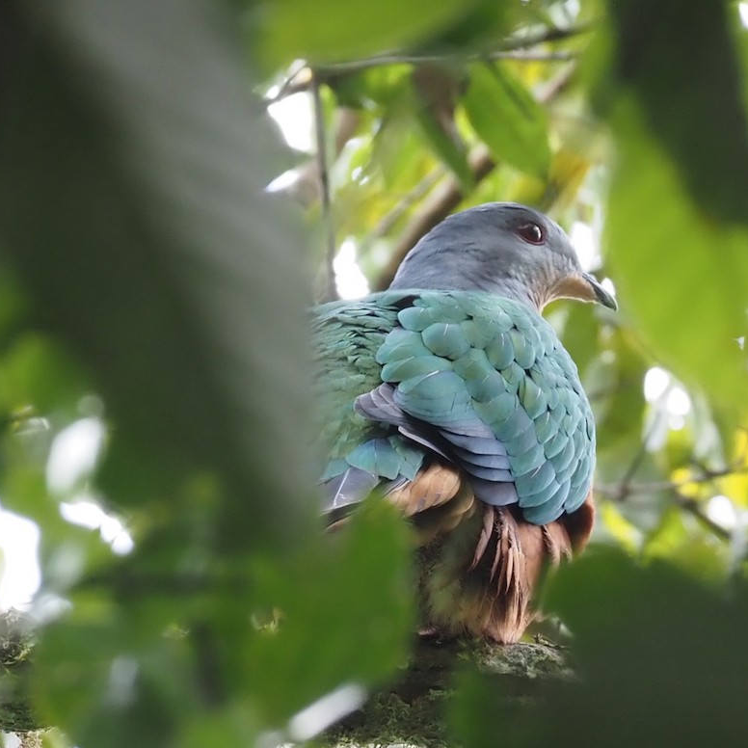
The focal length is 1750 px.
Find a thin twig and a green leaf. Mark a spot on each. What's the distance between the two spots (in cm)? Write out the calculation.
Thin twig: pixel (324, 188), depth ≈ 84.6 cm
Green leaf: pixel (680, 266), depth ≈ 41.6 cm
Difference across the image ≈ 15.5 cm
Depth difference = 84.6 - 41.6 = 43.0 cm
Distance = √(difference across the image² + depth difference²) = √(15.5² + 43.0²) = 45.7 cm
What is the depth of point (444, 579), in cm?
83.7
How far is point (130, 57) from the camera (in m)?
0.37
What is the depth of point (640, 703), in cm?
37.3
